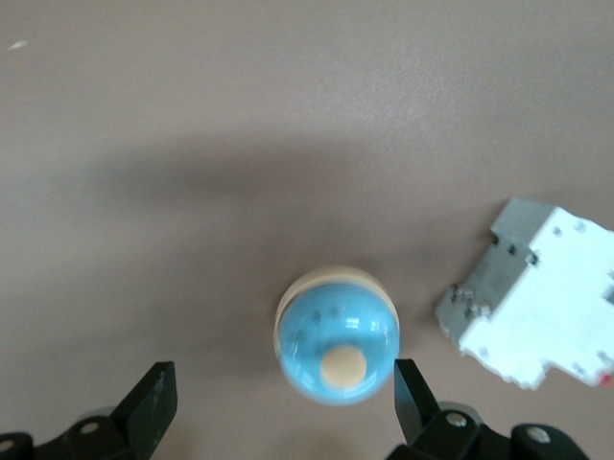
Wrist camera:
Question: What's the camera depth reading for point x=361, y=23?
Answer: 16.7 cm.

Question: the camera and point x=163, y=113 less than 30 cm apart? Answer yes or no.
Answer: Yes.

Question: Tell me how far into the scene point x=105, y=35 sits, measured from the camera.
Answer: 16.8 cm.

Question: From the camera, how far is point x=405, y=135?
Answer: 17.9 cm.

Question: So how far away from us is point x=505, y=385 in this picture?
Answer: 21.2 cm.

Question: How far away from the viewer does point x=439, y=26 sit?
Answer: 16.7 cm.

